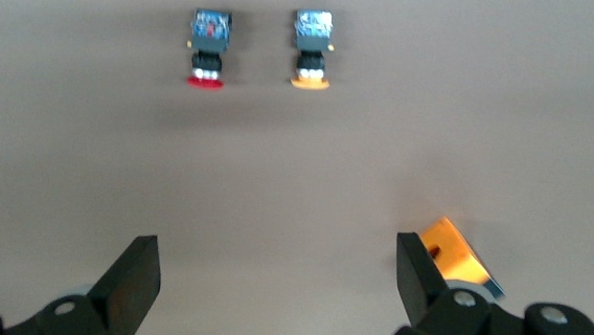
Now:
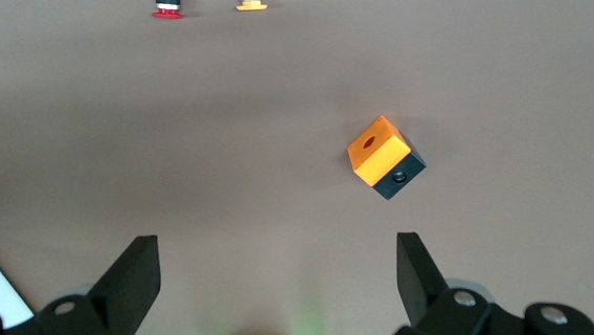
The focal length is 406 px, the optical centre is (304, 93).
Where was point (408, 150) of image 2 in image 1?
[485, 273]
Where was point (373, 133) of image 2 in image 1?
[437, 241]
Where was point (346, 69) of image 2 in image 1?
[411, 161]
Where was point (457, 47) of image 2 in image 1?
[543, 146]
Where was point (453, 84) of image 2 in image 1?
[533, 187]
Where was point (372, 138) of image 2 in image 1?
[437, 249]
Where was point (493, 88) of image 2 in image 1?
[578, 195]
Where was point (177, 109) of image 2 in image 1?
[201, 191]
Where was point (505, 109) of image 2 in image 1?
[590, 219]
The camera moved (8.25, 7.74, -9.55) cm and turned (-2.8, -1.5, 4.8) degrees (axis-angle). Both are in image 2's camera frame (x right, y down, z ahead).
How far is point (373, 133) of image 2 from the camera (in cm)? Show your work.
In image 1: (437, 241)
Lens distortion: small
With the camera's turn undone = (437, 241) rotated by (2.8, 1.5, -4.8) degrees = (458, 208)
Shift in x = 458 - 373 = 85 px
Pixels from centre = 458 - 304 = 154 px
Depth = (focal length * move right - pixels from centre * move ahead) / shift = (406 * 8.25 - 154 * (-9.55)) / 85 = (3349.5 - (-1470.7)) / 85 = 4820.2 / 85 = 56.7 cm
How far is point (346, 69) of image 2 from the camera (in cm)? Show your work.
In image 1: (411, 161)
Lens distortion: small
With the camera's turn undone = (411, 161) rotated by (2.8, 1.5, -4.8) degrees = (426, 132)
Shift in x = 426 - 346 = 80 px
Pixels from centre = 426 - 304 = 122 px
Depth = (focal length * move right - pixels from centre * move ahead) / shift = (406 * 8.25 - 122 * (-9.55)) / 80 = (3349.5 - (-1165.1)) / 80 = 4514.6 / 80 = 56.4 cm
